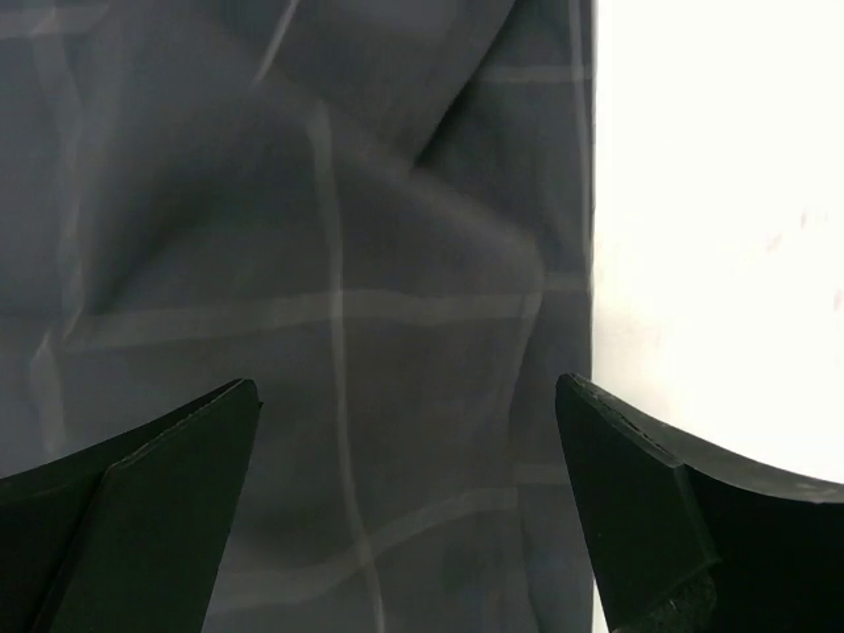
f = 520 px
Please estimate how far the cloth at (x=330, y=264) lies ahead of the gripper tips along its pointing axis. No need to be exact.
In the gripper's forward direction, the gap from the tips to the cloth at (x=330, y=264) measures 5cm.
Should you shift left or right to be lined up with the cloth at (x=330, y=264)?
To grasp the cloth at (x=330, y=264), the jaws have to slide left.
